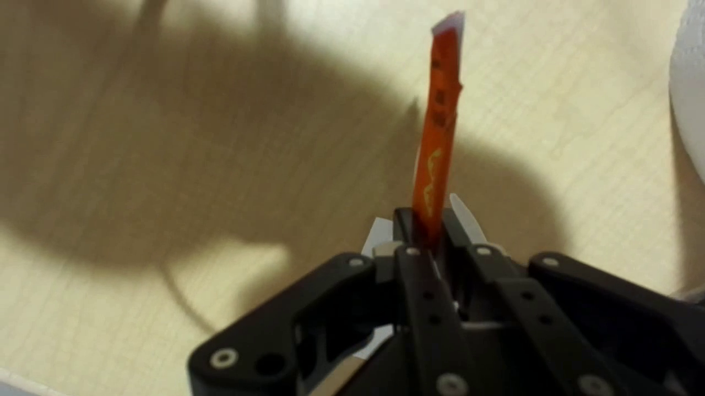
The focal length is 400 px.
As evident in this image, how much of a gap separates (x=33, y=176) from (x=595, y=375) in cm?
28.5

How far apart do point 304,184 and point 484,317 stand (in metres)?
0.152

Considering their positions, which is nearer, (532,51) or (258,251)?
(532,51)

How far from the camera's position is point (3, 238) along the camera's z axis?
24.7 cm

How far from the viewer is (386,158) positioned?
0.778ft

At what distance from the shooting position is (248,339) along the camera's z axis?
0.089m

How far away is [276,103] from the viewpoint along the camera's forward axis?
0.740 ft

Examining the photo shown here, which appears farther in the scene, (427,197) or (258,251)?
(258,251)

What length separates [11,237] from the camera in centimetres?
24.7

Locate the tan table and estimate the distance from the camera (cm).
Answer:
(309, 165), 23.8 cm

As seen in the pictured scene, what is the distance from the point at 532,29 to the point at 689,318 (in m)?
0.168

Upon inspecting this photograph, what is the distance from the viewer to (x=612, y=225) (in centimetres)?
25.4

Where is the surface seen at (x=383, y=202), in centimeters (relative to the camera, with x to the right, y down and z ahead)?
(1.7, 0.2, 24.7)

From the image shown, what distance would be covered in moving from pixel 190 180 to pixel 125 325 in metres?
0.116

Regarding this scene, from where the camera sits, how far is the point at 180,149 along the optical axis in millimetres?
233

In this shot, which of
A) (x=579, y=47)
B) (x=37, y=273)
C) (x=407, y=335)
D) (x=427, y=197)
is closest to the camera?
(x=407, y=335)

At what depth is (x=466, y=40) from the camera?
0.708 feet

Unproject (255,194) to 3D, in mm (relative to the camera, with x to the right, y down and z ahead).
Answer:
(-60, -2, 243)
